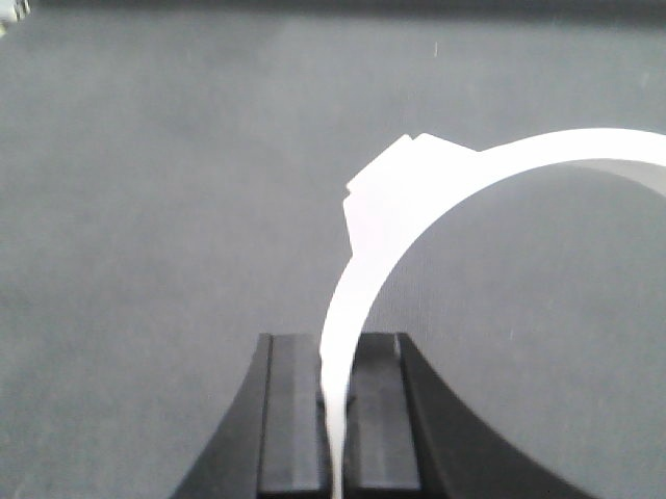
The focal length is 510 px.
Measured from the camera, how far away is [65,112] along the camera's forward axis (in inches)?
30.67

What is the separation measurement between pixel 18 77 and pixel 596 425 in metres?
0.95

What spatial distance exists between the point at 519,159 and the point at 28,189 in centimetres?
69.8

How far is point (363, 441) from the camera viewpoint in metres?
0.09

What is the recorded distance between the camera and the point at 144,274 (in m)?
0.55

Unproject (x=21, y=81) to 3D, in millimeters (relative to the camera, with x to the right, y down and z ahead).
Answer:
(-513, -244, 850)

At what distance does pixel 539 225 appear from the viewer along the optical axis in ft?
1.87

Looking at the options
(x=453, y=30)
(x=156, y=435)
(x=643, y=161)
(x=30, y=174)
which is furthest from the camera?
(x=453, y=30)

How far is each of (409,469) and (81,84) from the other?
89.8 centimetres

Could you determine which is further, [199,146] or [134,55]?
[134,55]

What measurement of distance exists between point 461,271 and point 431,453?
472 mm

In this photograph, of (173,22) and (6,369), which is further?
(173,22)

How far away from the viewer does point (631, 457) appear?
1.305 ft

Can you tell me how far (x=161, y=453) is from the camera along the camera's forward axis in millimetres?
422

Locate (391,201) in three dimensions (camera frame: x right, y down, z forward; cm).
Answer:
(1.9, -1.0, 17.5)

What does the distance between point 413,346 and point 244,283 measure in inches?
17.39

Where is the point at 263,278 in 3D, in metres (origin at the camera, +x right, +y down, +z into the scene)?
(-0.074, 0.050, 0.541)

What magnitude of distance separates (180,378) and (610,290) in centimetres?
41.4

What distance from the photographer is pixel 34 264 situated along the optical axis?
1.874ft

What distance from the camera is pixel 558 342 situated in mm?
470

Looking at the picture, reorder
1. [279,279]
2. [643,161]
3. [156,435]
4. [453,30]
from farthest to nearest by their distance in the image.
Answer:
[453,30]
[279,279]
[156,435]
[643,161]

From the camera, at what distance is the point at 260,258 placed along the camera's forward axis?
56.1 cm

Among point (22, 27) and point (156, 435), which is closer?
point (156, 435)
